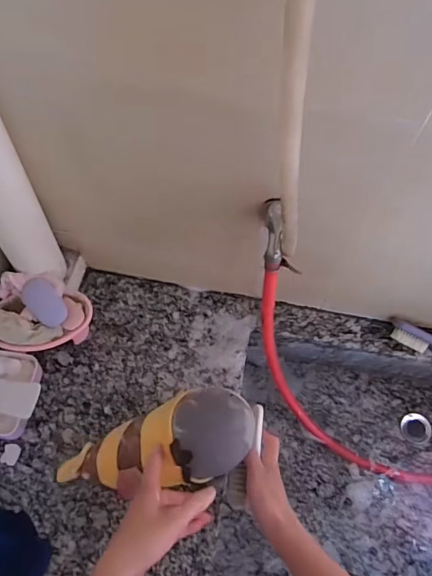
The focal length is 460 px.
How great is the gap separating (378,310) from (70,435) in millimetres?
559

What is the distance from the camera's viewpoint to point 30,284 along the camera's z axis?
2.295ft

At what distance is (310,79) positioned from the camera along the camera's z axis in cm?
47.9

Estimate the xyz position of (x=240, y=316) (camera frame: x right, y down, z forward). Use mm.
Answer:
(41, 57, 796)

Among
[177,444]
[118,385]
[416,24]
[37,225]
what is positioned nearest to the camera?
[416,24]

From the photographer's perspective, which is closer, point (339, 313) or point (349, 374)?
point (339, 313)

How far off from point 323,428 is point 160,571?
41.3cm

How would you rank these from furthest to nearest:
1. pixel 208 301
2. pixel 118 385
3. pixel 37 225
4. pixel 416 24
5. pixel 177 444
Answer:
1. pixel 208 301
2. pixel 118 385
3. pixel 37 225
4. pixel 177 444
5. pixel 416 24

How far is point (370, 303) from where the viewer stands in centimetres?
82.0

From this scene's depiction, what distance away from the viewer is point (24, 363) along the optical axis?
712 millimetres

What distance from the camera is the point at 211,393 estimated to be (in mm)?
591

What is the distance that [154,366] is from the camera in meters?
0.751

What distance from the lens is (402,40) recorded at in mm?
427

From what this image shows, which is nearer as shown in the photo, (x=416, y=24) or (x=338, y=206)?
(x=416, y=24)

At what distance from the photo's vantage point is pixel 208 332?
0.784m

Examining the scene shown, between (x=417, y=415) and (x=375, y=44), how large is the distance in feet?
2.241

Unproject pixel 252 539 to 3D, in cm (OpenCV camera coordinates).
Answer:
(6.2, 43.5, 75.1)

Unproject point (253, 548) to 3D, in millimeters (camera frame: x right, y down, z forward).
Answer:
(64, 447, 745)

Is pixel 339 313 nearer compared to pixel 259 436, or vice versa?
pixel 259 436

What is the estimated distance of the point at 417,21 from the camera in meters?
0.413

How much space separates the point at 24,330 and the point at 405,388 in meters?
0.722

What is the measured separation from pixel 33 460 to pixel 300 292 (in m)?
0.496

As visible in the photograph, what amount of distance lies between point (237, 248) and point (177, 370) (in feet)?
0.724
